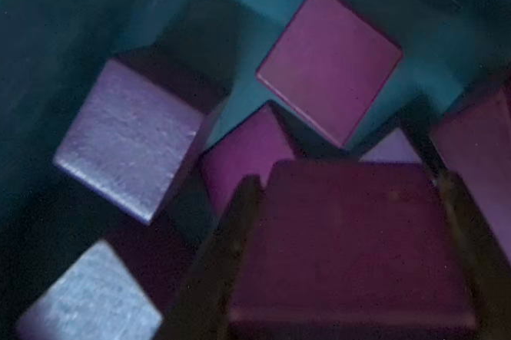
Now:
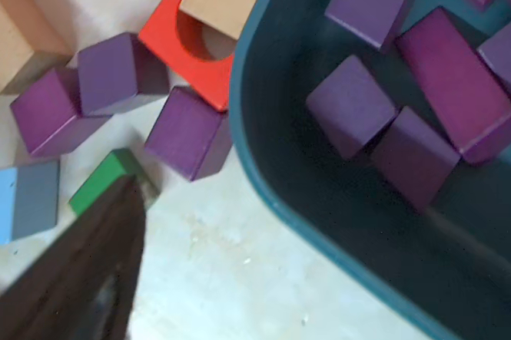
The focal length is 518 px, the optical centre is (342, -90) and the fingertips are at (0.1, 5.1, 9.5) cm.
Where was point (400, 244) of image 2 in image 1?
out of view
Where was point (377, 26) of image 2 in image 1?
[147, 183]
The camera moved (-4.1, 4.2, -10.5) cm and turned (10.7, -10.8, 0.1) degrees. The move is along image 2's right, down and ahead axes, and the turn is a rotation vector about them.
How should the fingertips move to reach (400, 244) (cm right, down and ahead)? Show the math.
Same point in image 1: out of view, so can't triangulate
Depth by eye ~ 20.0 cm
Right of the camera ~ 2.2 cm
Down from the camera ~ 12.1 cm
From the fingertips = (right, down, depth) - fingertips = (2.2, 12.1, 20.0) - (0.1, 5.1, 9.5) = (2.1, 7.0, 10.5) cm
Would closing now pinch that exact spot? no
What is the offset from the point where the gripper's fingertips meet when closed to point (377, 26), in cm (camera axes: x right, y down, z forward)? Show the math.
Same point in image 1: (147, 183)
Lens distortion: small
With the camera's turn undone = (147, 183) rotated by (-10.7, 10.8, -0.1) degrees = (236, 302)
Shift in y = 302 - 26 = 276 px
Pixels from centre = 302 - (-90) = 392 px
Depth = (focal length * move down - pixels from centre * move ahead) / shift = (518 * 4.2 - 392 * (-10.5)) / 276 = (2175.6 - (-4116)) / 276 = 6291.6 / 276 = 22.8 cm
Right of the camera ~ 1.5 cm
Down from the camera ~ 4.8 cm
From the fingertips = (right, down, depth) - fingertips = (1.5, 4.8, 22.8) - (0.1, 5.1, 9.5) = (1.4, -0.3, 13.3) cm
Would closing now pinch that exact spot? no
